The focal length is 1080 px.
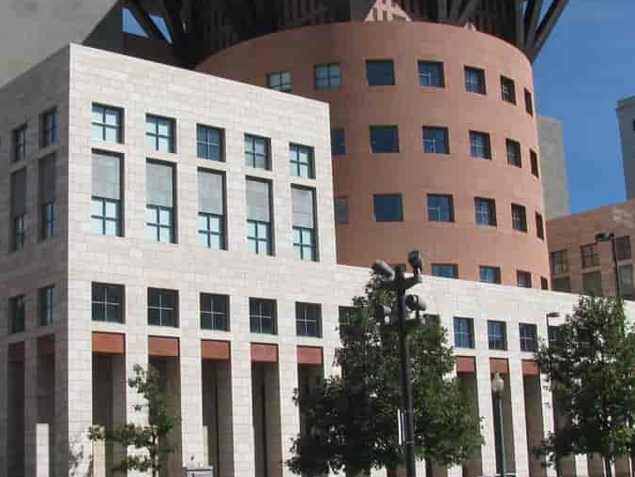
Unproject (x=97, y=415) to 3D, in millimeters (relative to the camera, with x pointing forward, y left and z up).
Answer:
(52815, 10827, -8690)

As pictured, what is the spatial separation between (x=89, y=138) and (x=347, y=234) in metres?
20.5

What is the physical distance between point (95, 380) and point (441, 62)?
3117cm

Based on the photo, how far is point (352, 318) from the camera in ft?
135

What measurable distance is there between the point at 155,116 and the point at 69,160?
583cm

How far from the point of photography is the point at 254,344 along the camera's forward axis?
54.6 m

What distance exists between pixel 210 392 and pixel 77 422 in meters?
8.94

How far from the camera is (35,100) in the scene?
53.7 m

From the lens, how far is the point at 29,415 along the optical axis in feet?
165

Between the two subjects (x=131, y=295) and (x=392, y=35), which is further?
(x=392, y=35)

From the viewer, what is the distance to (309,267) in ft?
190

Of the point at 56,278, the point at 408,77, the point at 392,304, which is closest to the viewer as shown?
the point at 392,304

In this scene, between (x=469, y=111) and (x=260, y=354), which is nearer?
(x=260, y=354)

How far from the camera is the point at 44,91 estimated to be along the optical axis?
53012mm

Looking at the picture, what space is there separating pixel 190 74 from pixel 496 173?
78.4ft

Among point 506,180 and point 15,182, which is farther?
point 506,180

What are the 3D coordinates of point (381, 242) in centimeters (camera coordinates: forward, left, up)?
(6646, -388, -26)

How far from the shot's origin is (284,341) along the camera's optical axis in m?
55.6

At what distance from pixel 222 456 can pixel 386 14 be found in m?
34.4

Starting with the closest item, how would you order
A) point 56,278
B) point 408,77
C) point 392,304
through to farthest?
point 392,304
point 56,278
point 408,77

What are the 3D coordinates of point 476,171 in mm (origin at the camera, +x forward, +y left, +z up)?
(69776, -10156, 4282)

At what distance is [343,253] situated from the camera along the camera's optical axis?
6641 cm

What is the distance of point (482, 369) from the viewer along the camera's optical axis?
65.3m
